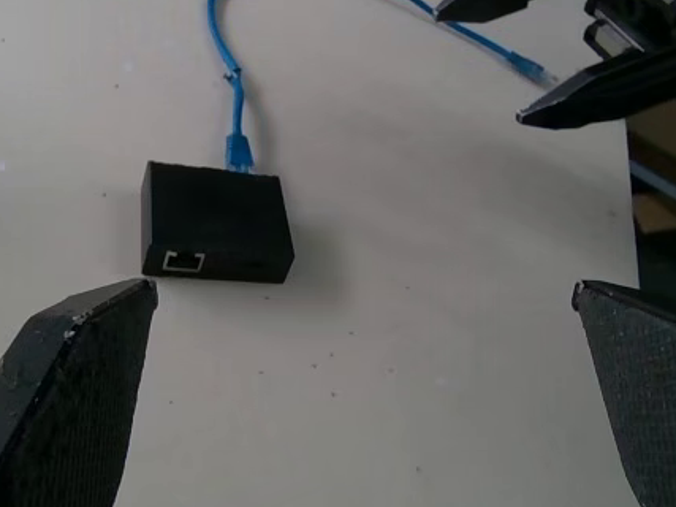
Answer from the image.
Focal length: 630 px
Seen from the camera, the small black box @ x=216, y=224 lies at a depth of 9.3 in.
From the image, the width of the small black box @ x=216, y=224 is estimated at 2.2 in.
